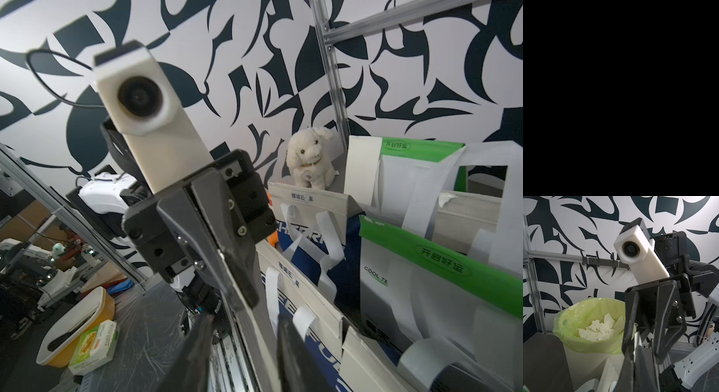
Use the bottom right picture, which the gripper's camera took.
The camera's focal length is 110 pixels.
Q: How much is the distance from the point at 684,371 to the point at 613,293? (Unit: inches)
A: 18.2
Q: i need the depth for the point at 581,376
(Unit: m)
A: 0.369
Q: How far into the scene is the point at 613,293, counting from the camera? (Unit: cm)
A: 65.0
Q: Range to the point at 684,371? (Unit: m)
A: 0.349
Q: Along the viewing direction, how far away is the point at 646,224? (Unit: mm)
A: 495
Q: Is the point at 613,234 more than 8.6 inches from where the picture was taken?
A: Yes.
